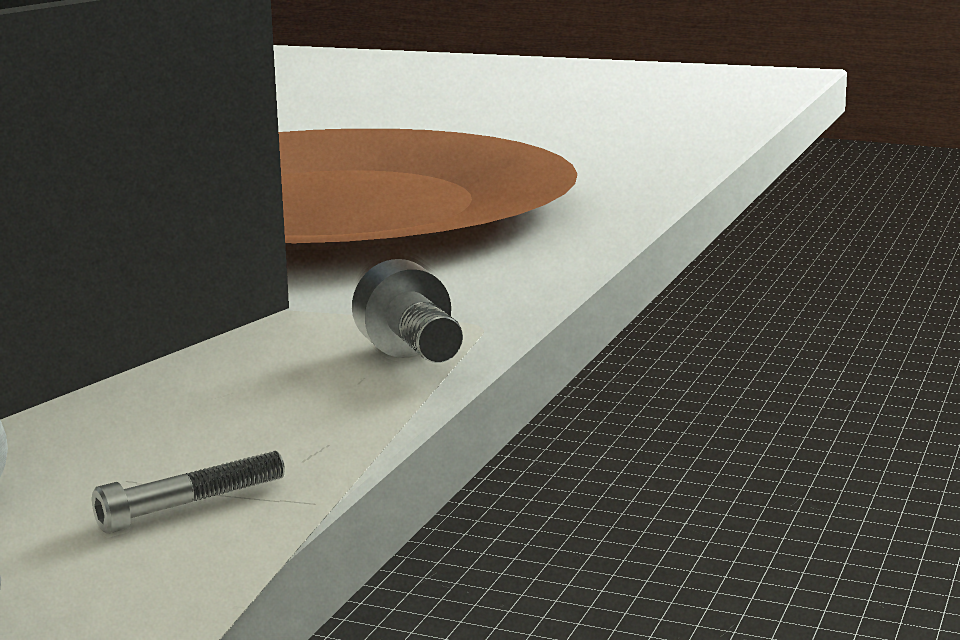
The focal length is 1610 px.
(1) At what distance from the camera does the bolt at (x=406, y=312) appear in cm? Digits only.
Solution: 51
(2) I need to know: is pixel (x=158, y=353) over 100 centimetres from the camera? Answer yes or no.
Solution: no
(3) I'm wondering how far pixel (x=940, y=49) is from the bolt at (x=406, y=312). Use cm. Digits only.
Solution: 337
(4) Hey, which is nearer the camera, pixel (x=555, y=235) or pixel (x=180, y=13)?
Solution: pixel (x=180, y=13)
(5) How far apart are pixel (x=180, y=13) and pixel (x=555, y=235) in real space, point to point in cm? Digits only.
Solution: 21
(6) How far into the scene is pixel (x=613, y=369), counting from the camera in cm? Digits only.
Solution: 233
(7) Please tell me the depth of pixel (x=287, y=222) as seen from the camera. Use cm. Digits only.
Solution: 69
(8) In this picture, how far from the camera is pixel (x=261, y=257) in cm? Digits only.
Solution: 57
